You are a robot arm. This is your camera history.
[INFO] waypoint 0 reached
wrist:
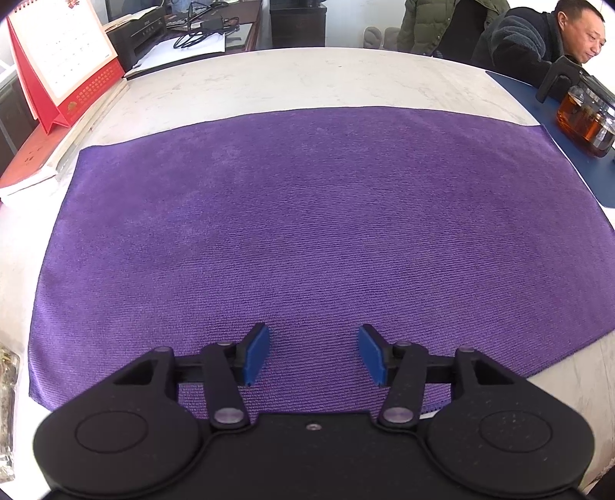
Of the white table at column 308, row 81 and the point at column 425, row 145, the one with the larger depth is the white table at column 308, row 81.
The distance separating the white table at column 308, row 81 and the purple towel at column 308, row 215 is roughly 250 mm.
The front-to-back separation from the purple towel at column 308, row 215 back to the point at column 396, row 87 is 126 mm.
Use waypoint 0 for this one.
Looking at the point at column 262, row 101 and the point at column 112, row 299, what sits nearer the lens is the point at column 112, row 299.
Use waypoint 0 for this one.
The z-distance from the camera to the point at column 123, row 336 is 163 mm.
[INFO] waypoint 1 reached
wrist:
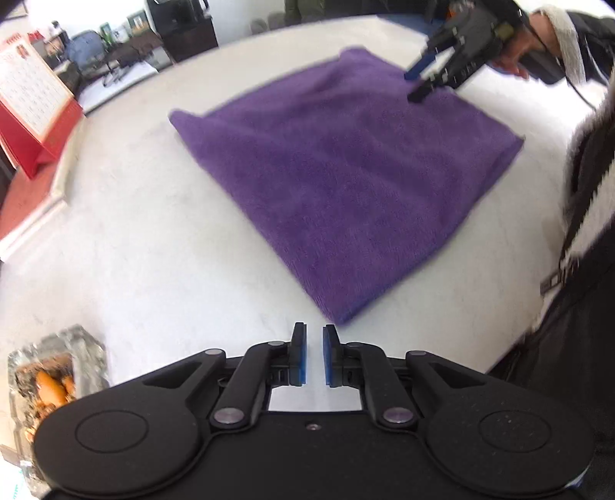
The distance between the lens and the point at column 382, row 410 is 59 mm.
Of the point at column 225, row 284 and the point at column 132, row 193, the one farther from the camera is the point at column 132, row 193.
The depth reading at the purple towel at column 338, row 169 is 246 mm.
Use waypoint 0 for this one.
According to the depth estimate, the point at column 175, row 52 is 496 mm from the camera.
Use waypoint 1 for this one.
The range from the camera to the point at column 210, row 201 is 245 mm.
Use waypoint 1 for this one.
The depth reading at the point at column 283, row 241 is 216 mm.
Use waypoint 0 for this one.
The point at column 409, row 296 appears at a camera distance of 181 mm.
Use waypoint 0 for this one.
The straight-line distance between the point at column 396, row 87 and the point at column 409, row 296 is 318 mm.
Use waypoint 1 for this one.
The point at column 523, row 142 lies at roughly 265 mm from the camera.
